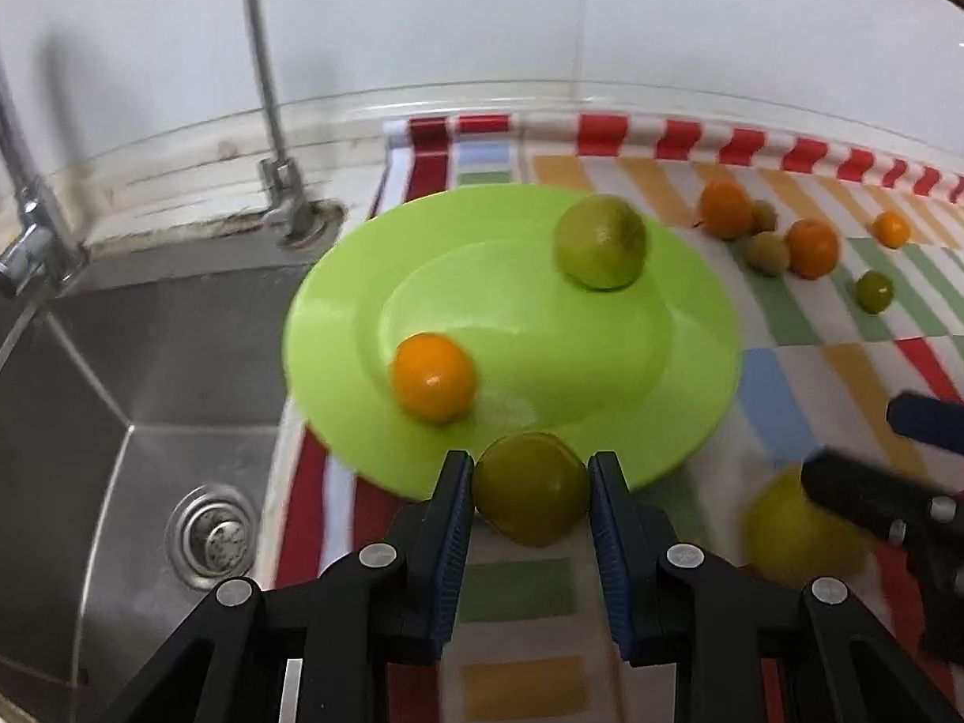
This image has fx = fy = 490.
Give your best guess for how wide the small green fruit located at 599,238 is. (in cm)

It measures about 5 cm.

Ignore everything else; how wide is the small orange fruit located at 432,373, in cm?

The small orange fruit located at 432,373: about 4 cm.

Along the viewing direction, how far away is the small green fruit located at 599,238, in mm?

I'd say 232 mm.

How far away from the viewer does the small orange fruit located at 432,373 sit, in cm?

Estimated at 18 cm.

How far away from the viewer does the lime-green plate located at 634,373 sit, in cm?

Roughly 22 cm from the viewpoint.

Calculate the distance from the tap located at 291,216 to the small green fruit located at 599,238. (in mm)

They're about 210 mm apart.

